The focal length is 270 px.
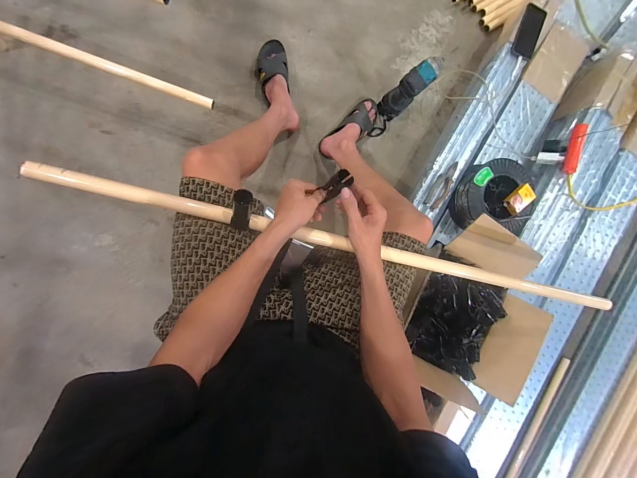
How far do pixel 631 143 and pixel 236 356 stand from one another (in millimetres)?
1566

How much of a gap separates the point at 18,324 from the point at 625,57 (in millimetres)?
2089

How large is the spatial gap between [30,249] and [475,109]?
141.0 centimetres

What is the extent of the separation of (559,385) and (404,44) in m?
1.468

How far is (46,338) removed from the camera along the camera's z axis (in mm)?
824

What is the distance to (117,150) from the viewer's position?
2.798 ft

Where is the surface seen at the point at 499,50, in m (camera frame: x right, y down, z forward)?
(0.573, -0.599, 0.860)

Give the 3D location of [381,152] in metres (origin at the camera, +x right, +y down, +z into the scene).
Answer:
(0.228, -0.310, 0.978)

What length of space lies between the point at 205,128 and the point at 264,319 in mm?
712

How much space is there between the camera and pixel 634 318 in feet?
3.625

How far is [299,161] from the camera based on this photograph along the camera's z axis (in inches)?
36.75

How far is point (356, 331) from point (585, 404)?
1.280 metres

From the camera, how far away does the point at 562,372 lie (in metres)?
1.124

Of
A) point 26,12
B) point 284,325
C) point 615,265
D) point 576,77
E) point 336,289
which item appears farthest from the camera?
point 615,265

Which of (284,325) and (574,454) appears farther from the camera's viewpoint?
(574,454)

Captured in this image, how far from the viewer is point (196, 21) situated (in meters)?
0.836

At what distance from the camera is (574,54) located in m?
0.945

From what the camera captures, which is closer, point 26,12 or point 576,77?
point 26,12

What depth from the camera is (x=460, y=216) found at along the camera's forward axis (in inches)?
36.82

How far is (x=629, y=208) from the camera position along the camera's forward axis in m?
1.047

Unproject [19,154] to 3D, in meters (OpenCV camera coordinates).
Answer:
(-0.865, -0.245, 0.787)

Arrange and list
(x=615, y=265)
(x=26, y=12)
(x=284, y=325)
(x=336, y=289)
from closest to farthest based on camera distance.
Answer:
(x=284, y=325) → (x=336, y=289) → (x=26, y=12) → (x=615, y=265)

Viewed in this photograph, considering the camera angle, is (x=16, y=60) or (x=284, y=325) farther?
(x=16, y=60)
